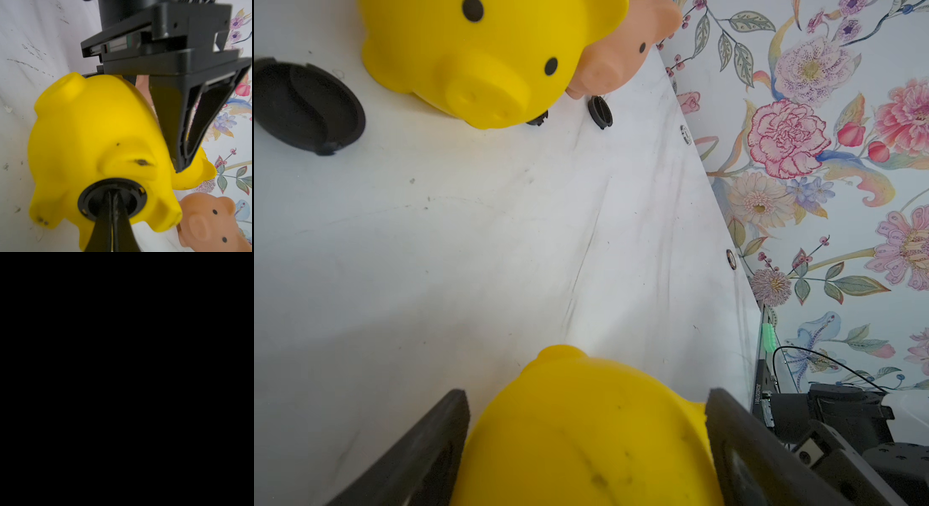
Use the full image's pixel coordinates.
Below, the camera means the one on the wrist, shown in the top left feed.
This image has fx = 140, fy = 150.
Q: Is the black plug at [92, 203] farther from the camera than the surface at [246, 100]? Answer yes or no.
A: No
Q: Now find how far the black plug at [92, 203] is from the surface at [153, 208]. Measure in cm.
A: 4.5 centimetres
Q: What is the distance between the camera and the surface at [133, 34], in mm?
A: 81 millimetres
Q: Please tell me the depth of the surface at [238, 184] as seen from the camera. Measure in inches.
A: 21.4 inches
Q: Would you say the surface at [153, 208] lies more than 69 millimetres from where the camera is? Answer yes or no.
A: Yes
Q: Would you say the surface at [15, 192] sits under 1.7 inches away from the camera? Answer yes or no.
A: No
